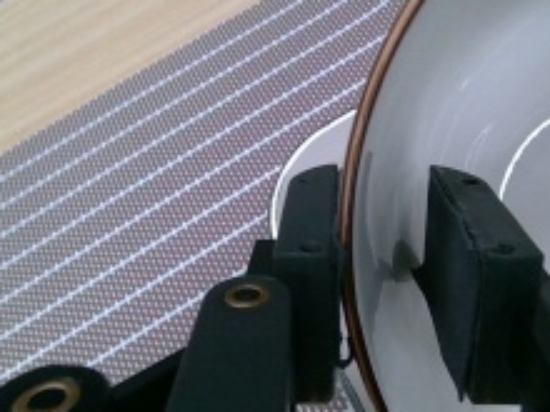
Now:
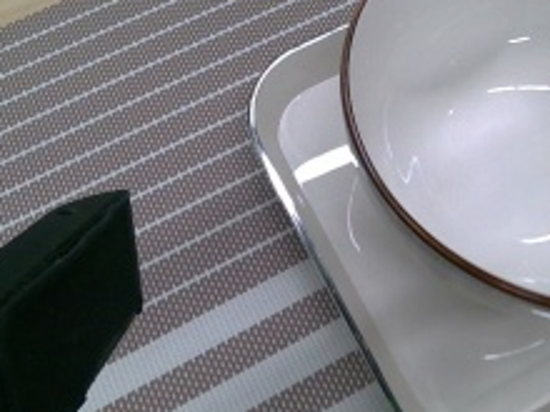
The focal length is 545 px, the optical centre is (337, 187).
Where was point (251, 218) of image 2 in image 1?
hidden
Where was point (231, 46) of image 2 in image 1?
[258, 132]
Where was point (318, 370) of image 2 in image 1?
out of view
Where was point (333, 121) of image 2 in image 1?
hidden
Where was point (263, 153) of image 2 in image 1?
hidden
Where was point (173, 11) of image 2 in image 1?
[196, 100]
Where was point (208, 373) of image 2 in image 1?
out of view
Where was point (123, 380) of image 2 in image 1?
out of view
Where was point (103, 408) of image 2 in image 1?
out of view
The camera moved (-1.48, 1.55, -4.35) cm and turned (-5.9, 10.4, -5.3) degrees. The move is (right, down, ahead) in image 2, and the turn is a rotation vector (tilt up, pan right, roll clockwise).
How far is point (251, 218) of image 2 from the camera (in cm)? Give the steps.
Same point in image 1: hidden, so can't triangulate
Depth: about 19.3 cm
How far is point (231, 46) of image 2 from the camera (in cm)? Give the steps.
Same point in image 1: (258, 132)
Lens distortion: small
Corrected for the turn = (258, 132) rotated by (5.9, -10.4, 5.3) degrees = (159, 58)
Shift in x = 159 - 231 = -72 px
Pixels from centre = 159 - 337 = -178 px
Depth = (focal length * move right - pixels from centre * move ahead) / shift = (545 * (-1.48) - (-178) * (-4.35)) / (-72) = (-806.6 - 774.3) / (-72) = -1580.9 / (-72) = 22.0 cm
